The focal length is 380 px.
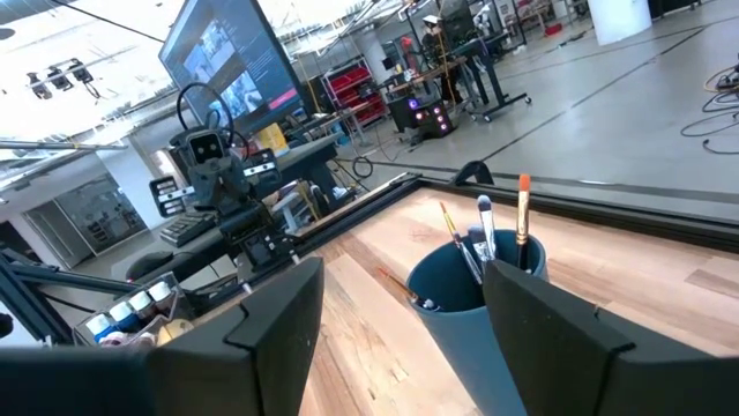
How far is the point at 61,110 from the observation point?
4.590 m

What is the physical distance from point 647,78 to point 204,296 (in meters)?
4.423

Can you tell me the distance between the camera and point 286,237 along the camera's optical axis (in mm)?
776

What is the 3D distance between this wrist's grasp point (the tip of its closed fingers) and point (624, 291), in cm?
30.3

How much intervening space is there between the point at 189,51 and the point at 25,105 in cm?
480.5

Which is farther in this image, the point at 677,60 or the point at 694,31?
the point at 694,31

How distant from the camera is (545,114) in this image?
3.991 meters

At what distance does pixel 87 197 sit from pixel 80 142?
2.277 feet

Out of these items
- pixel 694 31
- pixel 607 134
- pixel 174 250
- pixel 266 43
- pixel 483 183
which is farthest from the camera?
pixel 694 31

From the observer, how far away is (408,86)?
5.105 m

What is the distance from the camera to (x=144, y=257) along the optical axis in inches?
37.73

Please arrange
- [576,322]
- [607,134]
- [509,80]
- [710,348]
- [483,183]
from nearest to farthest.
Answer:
[576,322], [710,348], [483,183], [607,134], [509,80]

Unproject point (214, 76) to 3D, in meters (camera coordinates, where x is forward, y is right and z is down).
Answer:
(1.212, -0.504, -0.433)

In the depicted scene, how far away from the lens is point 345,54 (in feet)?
17.572

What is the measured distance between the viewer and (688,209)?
171.0 cm

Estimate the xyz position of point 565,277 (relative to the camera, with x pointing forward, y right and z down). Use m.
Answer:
(0.370, 0.194, 0.067)

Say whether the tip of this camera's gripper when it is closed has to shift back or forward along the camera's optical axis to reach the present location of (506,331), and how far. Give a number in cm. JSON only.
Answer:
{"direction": "back", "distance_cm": 1.9}

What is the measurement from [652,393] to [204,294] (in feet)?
2.608

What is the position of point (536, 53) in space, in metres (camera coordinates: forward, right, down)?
(6.150, 2.755, -2.581)

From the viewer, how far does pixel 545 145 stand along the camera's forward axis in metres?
3.262

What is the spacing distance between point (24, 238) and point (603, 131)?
21.188 ft

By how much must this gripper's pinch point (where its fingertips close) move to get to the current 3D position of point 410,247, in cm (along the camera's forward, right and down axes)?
(47.3, 5.3, 4.0)

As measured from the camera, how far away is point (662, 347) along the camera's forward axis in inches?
2.32

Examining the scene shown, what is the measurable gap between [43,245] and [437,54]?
562.6 cm

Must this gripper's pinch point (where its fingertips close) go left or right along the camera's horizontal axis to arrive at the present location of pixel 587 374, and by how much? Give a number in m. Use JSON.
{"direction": "right", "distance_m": 0.026}

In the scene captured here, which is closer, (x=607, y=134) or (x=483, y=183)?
(x=483, y=183)

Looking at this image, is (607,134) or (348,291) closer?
(348,291)
